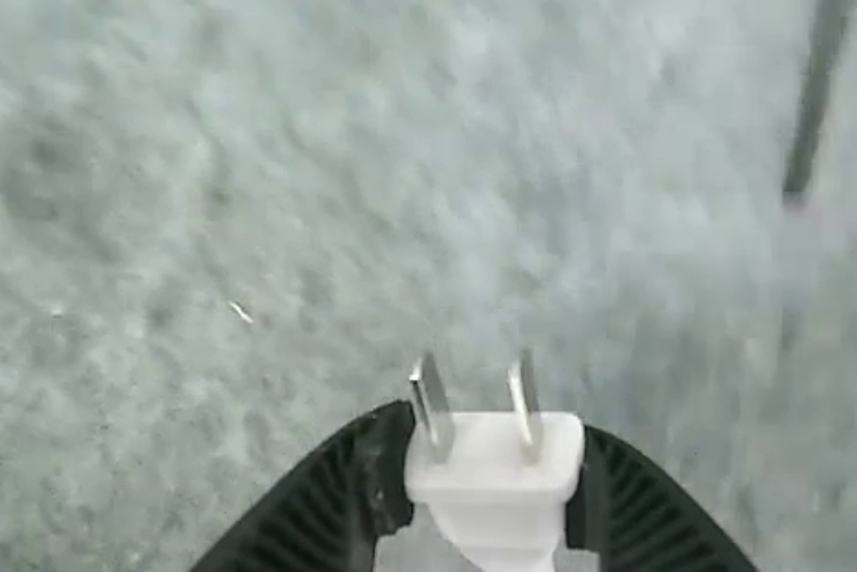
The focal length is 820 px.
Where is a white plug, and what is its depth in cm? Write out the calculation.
Pixel: (496, 474)
Opposite edges: (408, 489), (569, 497)
Apparent span = sqrt((569 - 408)**2 + (497 - 489)**2) = 161 px
True span ~ 2.3 cm
Depth = focal length * true span / apparent span = 820 * 2.3 / 161 = 11.7 cm
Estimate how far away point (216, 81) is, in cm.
13.7
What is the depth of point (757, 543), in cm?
18.0
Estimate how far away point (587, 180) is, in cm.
14.5
